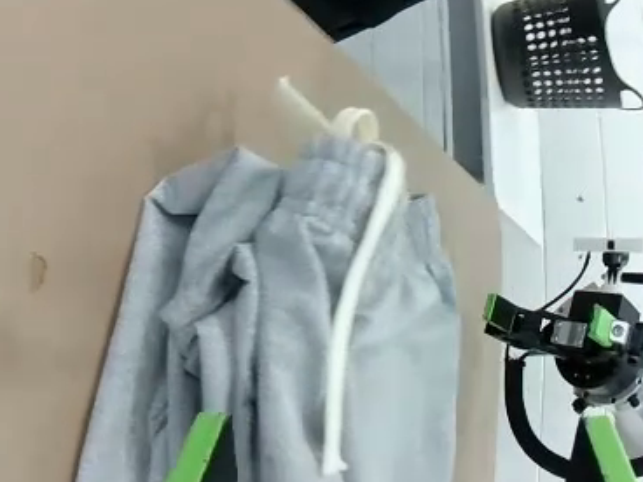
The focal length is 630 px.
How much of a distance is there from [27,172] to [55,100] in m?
0.029

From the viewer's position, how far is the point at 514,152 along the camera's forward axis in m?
1.105

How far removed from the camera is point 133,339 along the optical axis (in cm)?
24.1

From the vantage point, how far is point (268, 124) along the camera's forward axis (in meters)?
0.336

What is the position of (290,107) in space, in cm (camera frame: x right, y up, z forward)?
(-1.7, 7.7, 35.7)

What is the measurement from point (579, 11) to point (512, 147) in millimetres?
273

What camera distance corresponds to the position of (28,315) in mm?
196

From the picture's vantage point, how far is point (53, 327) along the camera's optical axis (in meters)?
0.206

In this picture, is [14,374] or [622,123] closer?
[14,374]

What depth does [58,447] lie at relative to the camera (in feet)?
0.666

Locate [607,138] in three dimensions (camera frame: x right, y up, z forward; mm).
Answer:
(861, 299, 1750)

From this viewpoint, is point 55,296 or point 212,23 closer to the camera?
point 55,296

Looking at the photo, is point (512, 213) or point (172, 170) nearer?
point (172, 170)

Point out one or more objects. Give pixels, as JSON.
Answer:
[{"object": "pants", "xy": [269, 360]}]

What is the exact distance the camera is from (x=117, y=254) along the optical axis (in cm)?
23.5

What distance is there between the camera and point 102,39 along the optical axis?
22.8 centimetres

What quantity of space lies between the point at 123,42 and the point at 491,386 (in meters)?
0.719

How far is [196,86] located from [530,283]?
169.4 cm
